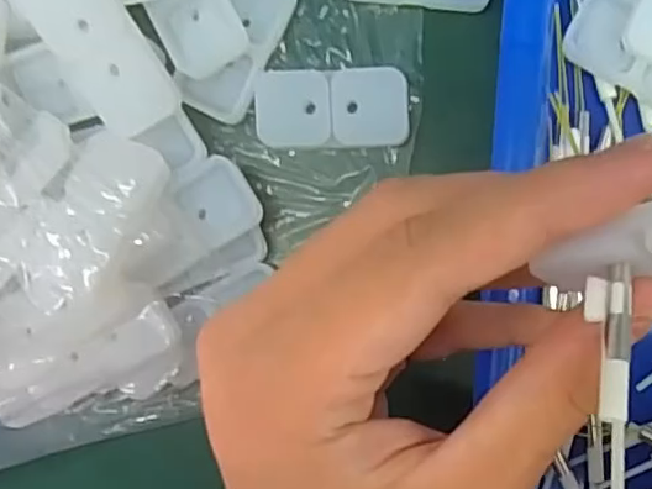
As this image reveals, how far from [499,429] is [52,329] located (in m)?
0.14

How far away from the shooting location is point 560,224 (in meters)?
0.13

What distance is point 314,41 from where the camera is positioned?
0.24m

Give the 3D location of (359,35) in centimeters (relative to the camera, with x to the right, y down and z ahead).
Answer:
(1.3, -6.4, 23.8)

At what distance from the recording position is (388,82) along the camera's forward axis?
23.0 cm

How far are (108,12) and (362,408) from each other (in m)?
0.14

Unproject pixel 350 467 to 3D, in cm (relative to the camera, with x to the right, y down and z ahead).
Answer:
(0.5, 4.5, 14.0)

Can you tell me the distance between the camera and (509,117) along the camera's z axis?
7.98 inches

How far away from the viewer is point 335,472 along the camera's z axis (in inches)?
5.45

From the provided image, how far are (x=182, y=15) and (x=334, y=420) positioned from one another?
0.479 feet

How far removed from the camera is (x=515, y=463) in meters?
0.14

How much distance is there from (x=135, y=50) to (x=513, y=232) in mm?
138

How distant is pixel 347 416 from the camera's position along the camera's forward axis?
0.14 m

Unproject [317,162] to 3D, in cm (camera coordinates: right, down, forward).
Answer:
(-0.1, -2.5, 24.0)

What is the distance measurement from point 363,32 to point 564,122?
2.72 inches

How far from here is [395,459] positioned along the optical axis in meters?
0.14

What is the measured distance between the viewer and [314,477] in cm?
13.8
